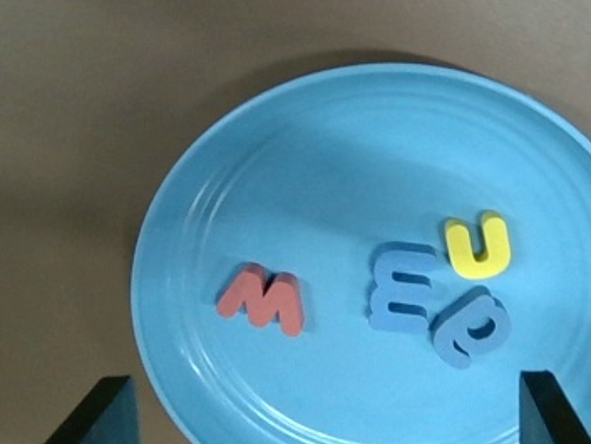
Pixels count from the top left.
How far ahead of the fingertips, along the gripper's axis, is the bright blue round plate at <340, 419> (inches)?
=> About 4.1 in.
